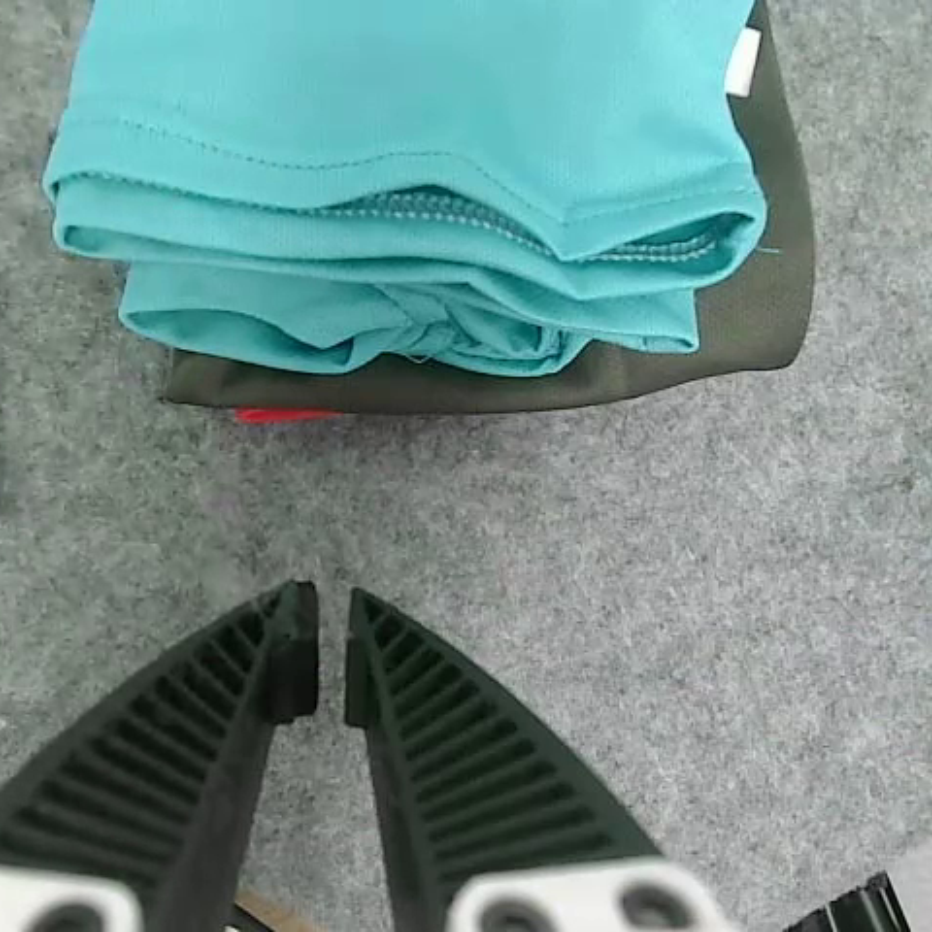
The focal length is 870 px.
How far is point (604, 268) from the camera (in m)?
0.181
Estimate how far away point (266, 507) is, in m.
0.228
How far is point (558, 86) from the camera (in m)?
0.186
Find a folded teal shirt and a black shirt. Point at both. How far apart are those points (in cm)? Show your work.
Folded teal shirt: at (399, 115), depth ≈ 18.0 cm
Black shirt: at (515, 389), depth ≈ 21.2 cm
Gap across the image ≈ 6.1 cm
Depth gap = 21.2 − 18.0 = 3.2 cm
Total distance = √(gap across the image² + depth gap²) = √(6.1² + 3.2²) = 6.9 cm
